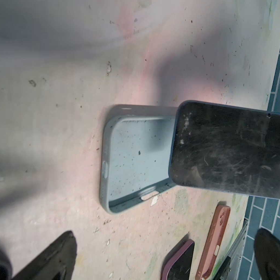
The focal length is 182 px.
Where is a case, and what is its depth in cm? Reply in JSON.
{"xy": [133, 157], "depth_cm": 16.0}
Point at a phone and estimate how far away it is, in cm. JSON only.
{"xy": [257, 148], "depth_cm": 13.7}
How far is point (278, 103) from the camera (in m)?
0.638
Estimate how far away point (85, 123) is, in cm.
12.1
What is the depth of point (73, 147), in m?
0.118
